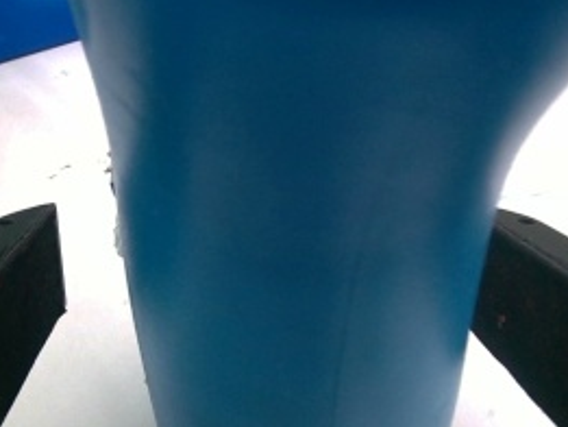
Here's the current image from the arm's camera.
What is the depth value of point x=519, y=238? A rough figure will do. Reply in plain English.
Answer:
Somewhere near 3 inches.
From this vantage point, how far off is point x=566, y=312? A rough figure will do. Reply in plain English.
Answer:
Maybe 3 inches.
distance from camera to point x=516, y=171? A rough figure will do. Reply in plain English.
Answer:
It's 10 inches away.
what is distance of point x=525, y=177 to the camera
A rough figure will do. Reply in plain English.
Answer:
I'd say 10 inches.
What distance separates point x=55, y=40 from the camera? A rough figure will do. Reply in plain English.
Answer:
I'd estimate 15 inches.
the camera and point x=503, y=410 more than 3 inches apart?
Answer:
Yes
